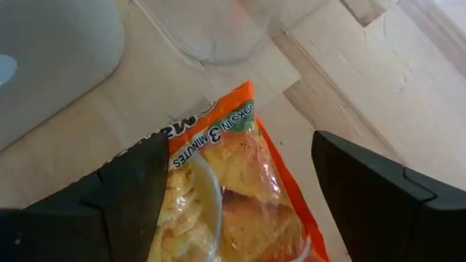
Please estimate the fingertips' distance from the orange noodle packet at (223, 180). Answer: 0.015 meters.
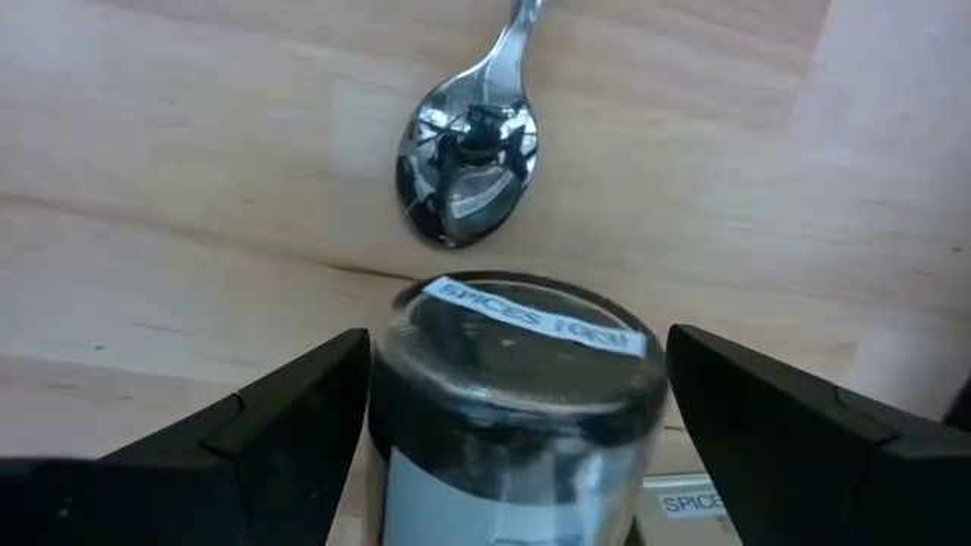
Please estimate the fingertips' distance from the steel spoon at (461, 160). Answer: 0.047 meters.
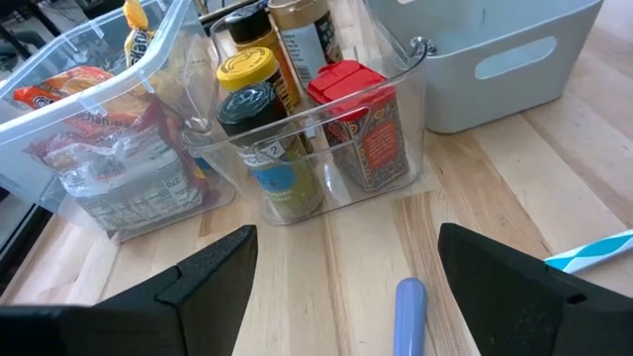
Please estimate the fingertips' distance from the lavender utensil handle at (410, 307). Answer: 0.106 meters.
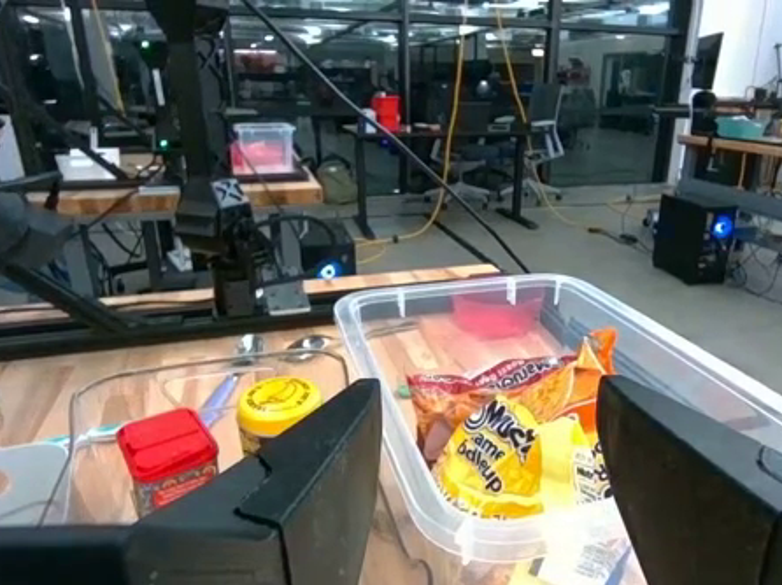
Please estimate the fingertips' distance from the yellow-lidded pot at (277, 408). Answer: 0.247 meters.
